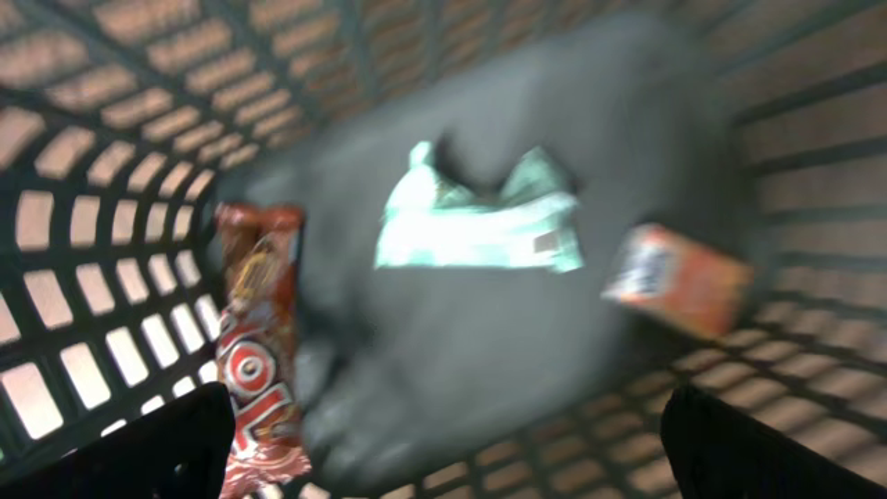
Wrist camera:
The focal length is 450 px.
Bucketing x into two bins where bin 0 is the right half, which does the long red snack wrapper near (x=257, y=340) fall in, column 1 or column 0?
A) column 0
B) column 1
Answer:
B
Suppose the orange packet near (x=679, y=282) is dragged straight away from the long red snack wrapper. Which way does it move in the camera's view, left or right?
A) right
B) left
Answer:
A
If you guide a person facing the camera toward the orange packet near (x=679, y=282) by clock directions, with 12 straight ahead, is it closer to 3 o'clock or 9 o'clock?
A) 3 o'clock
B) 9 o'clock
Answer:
B
